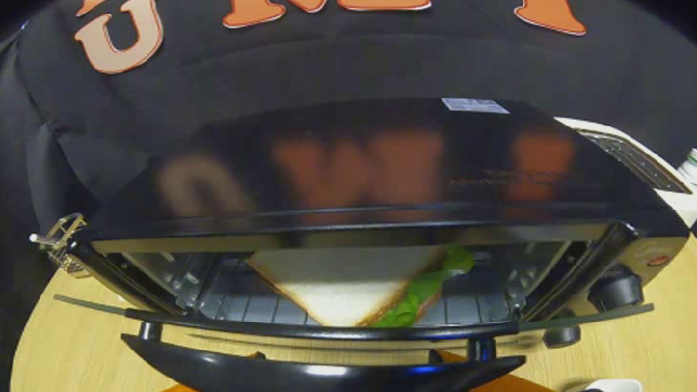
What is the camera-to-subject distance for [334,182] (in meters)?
0.163

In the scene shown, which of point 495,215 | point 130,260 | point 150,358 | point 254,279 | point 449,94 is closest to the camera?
point 150,358

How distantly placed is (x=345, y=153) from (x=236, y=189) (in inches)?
2.73

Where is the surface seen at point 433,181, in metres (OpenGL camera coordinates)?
(0.041, 0.009, -0.151)

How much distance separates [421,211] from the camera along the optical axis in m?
0.131

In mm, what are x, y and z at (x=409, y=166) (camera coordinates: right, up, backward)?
(32, 19, -167)

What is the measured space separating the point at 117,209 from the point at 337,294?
0.582ft

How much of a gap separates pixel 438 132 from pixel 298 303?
0.562 ft

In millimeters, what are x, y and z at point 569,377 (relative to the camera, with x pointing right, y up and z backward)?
(209, -176, -190)

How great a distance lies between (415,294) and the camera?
0.219 meters

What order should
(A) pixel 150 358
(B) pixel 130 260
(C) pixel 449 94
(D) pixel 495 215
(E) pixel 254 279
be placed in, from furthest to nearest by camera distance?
1. (C) pixel 449 94
2. (E) pixel 254 279
3. (B) pixel 130 260
4. (D) pixel 495 215
5. (A) pixel 150 358

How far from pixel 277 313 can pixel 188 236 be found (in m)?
0.169

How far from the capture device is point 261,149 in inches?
8.72

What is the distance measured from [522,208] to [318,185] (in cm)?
9.9

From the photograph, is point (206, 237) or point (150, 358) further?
point (206, 237)

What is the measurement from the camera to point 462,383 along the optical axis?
0.076 meters

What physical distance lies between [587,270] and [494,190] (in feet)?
0.231

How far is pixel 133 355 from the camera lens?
273mm

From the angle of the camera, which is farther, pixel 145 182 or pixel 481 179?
pixel 145 182

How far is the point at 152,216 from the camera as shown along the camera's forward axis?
16.3 centimetres

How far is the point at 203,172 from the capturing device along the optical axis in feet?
0.668

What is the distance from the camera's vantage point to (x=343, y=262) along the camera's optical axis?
239mm

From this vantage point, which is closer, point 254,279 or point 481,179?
point 481,179
